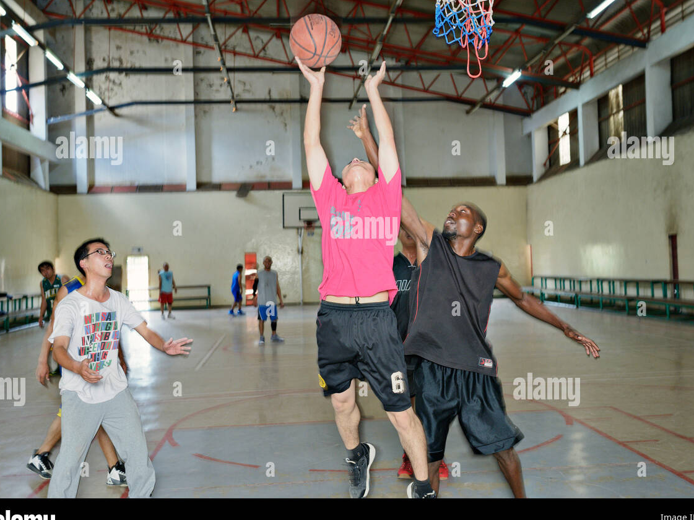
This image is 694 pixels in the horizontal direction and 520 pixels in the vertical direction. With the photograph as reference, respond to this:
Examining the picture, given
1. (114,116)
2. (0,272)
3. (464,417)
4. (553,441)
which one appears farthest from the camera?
(114,116)

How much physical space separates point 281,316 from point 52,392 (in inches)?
429

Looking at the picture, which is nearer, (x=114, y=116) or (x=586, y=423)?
(x=586, y=423)

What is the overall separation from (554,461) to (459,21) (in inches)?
221

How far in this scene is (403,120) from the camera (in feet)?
76.7

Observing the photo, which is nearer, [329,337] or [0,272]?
[329,337]

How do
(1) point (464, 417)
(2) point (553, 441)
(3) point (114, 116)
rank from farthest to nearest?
(3) point (114, 116) → (2) point (553, 441) → (1) point (464, 417)

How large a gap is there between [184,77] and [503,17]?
13.1 m

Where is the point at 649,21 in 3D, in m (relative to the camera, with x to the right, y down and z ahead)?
(8.16, -6.44, 15.25)

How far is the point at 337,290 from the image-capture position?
321cm

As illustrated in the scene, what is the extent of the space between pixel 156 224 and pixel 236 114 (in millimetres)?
5390

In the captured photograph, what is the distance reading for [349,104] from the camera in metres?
23.0

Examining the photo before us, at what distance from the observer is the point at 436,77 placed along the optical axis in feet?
70.8

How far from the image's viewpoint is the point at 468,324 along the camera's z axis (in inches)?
127

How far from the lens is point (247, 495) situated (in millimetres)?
3621

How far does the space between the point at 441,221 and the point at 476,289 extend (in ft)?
66.9

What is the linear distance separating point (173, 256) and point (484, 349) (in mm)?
20749

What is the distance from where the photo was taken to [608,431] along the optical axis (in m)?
4.84

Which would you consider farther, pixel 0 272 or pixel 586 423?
pixel 0 272

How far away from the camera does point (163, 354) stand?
34.6 ft

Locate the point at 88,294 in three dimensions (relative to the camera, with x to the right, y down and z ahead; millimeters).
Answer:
(-1439, 193, 3246)

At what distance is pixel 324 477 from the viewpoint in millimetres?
3914

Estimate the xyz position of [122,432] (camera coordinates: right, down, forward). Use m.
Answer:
(-1.21, 0.93, 3.15)
